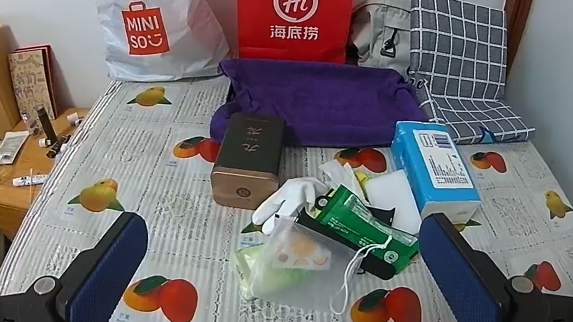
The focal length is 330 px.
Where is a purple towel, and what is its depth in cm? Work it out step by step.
Location: (320, 102)
Edge pixels: (227, 100), (422, 111)
Size in pixels = sqrt((422 - 227)^2 + (111 - 100)^2) = 195 px
True size ≈ 35.0 cm
Depth = focal length * true size / size in pixels = 330 * 35.0 / 195 = 59.2 cm
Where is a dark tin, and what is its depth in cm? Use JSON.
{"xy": [247, 160], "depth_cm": 38.6}
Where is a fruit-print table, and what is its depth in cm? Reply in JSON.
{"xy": [184, 231], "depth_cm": 36.5}
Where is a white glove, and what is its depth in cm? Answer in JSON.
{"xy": [290, 197], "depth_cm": 36.6}
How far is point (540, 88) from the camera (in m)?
0.64
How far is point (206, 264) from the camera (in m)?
0.34
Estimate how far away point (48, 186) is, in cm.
38.7
